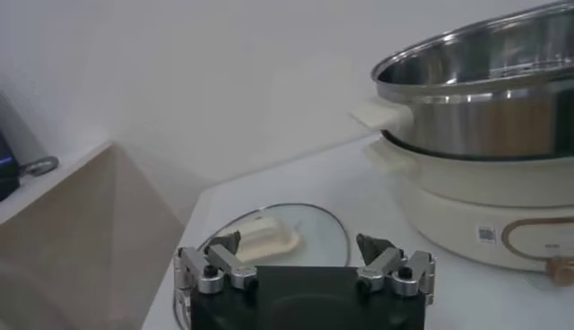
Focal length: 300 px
**Does the spot at (93,197) or the spot at (89,313) sit farther from the camera?**
spot at (89,313)

**The spot at (121,101) and the spot at (483,189): which one is nearer to the camera?**
spot at (483,189)

**Camera-to-spot at (125,186) range (inches)? Just the number.**
30.4

**How far is the spot at (242,23) from where the picture was taken (inches)? Just the number.**
24.1

